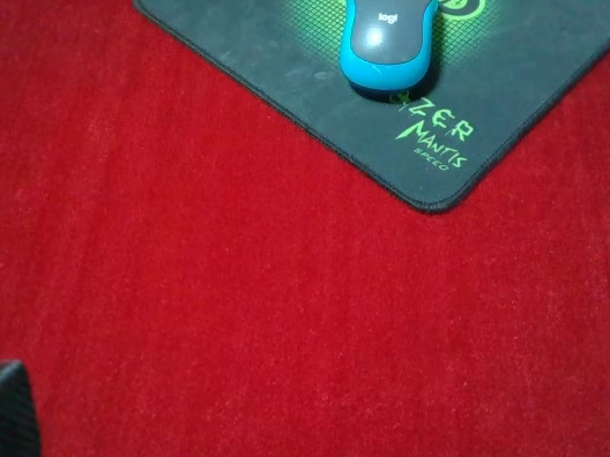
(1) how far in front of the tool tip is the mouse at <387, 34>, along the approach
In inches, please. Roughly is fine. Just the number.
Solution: 13
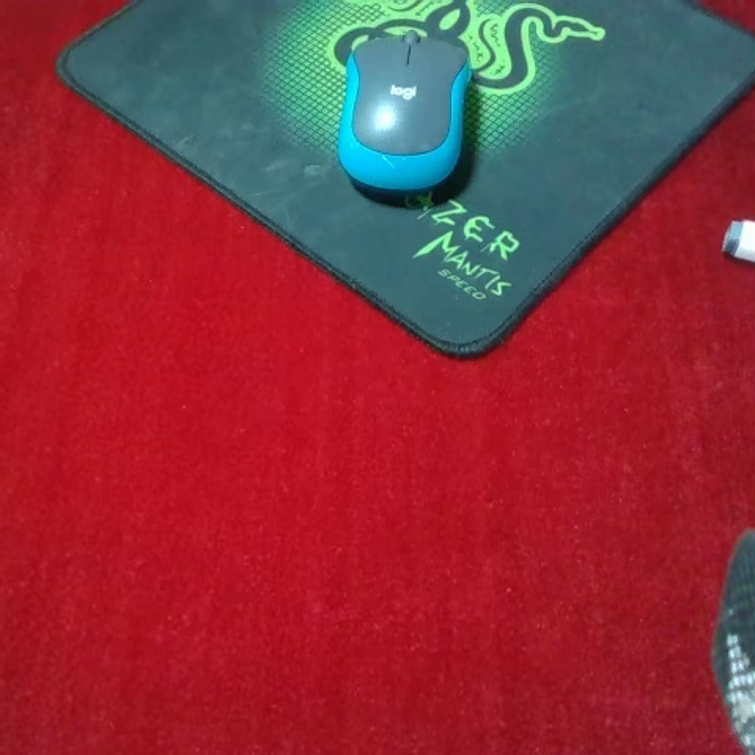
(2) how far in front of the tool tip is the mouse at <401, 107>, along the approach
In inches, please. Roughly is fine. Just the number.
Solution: 13
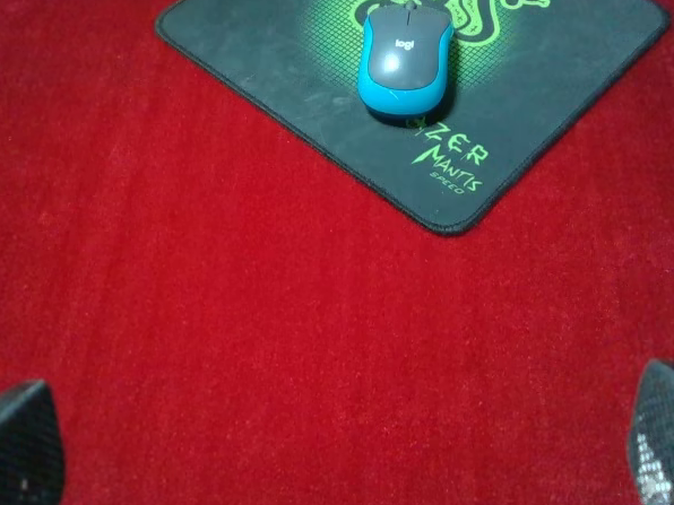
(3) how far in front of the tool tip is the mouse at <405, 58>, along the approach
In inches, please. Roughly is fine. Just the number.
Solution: 13
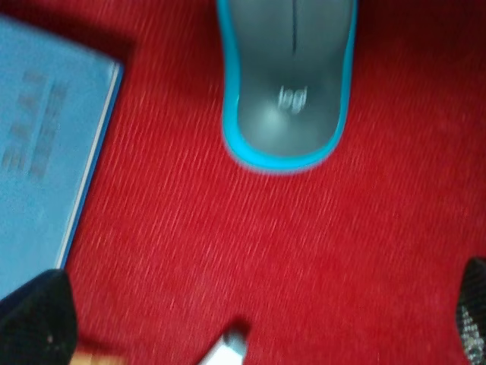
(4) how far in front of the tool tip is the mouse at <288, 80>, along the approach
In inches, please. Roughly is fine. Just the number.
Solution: 3
